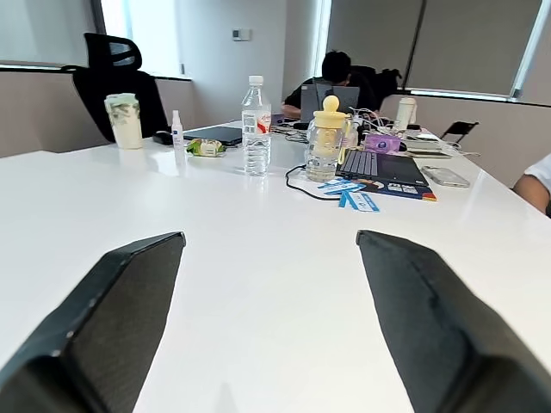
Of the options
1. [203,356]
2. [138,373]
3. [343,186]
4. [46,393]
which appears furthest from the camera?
[343,186]

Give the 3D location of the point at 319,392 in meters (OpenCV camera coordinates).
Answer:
(0.034, 0.131, 0.199)

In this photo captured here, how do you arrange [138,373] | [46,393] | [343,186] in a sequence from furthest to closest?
[343,186]
[138,373]
[46,393]

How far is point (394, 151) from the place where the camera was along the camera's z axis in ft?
3.730

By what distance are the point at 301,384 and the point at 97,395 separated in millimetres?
184

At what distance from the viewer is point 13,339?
0.745 feet

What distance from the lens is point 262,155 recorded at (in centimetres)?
69.2

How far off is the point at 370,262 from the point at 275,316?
19.8cm

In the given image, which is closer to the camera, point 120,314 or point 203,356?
point 120,314

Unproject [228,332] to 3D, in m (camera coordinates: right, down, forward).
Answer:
(-0.043, 0.105, 0.246)

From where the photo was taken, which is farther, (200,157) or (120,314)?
(200,157)

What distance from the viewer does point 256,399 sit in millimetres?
193

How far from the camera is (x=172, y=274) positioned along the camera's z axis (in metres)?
0.094

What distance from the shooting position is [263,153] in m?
0.691

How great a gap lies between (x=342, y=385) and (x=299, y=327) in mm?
64

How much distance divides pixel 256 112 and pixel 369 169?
0.403m

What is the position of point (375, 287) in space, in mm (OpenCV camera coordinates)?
(35, 23, 90)

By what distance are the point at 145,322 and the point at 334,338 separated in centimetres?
21.5

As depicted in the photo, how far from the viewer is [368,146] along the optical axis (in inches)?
45.37

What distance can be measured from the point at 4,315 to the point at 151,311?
0.961 ft

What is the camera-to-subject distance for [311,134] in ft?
2.300

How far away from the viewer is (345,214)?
0.518 metres

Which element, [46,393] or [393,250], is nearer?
[46,393]
